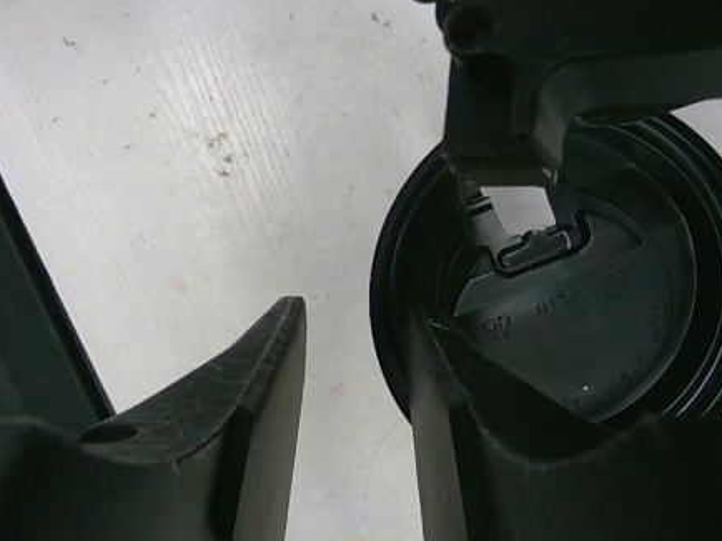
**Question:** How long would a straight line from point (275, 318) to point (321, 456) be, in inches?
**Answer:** approx. 10.4 inches

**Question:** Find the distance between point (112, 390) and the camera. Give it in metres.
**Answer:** approx. 0.377 metres

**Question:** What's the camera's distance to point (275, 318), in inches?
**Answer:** approx. 5.2 inches

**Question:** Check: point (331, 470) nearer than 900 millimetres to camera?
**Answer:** yes

